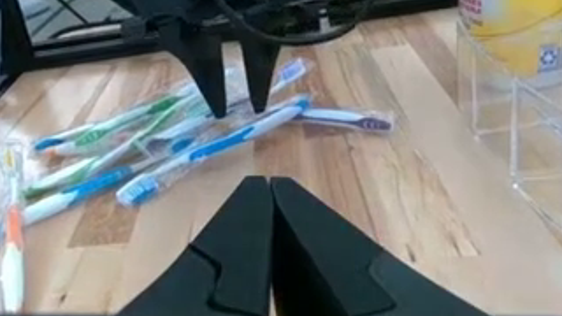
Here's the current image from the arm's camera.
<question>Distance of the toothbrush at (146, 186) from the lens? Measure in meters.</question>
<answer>0.449 m</answer>
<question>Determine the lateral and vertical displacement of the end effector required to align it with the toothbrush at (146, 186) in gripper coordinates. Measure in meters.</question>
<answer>left by 0.064 m, down by 0.164 m</answer>
